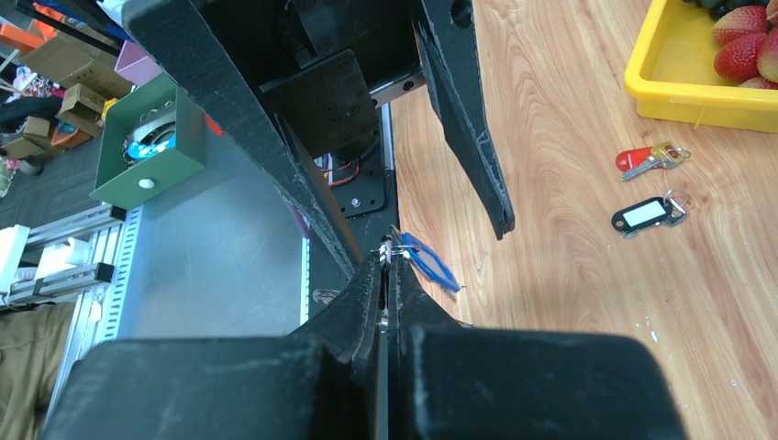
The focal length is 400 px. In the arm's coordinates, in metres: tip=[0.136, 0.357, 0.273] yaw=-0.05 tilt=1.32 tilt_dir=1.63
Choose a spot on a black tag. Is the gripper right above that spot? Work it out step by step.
Black tag: at (645, 215)
Where the gripper would land: (488, 342)
Offset right in the image ≈ 0.149 m
Offset up in the image ≈ 0.098 m
Image right, in the arm's axes = (cos(yaw), sin(yaw)) = (cos(-0.05), sin(-0.05)) = (0.999, -0.050)
Image up, in the arm's axes = (-sin(yaw), cos(yaw)) = (0.050, 0.999)
Move = offset right · image right + offset up · image up = 0.149 · (0.999, -0.050) + 0.098 · (0.050, 0.999) = (0.154, 0.090) m
Target = tip + move = (0.136, 0.357) + (0.154, 0.090) = (0.290, 0.447) m
Length of the move = √(0.154² + 0.090²) = 0.178 m
Lined up (within 0.02 m)? 0.178 ≥ 0.02, so no
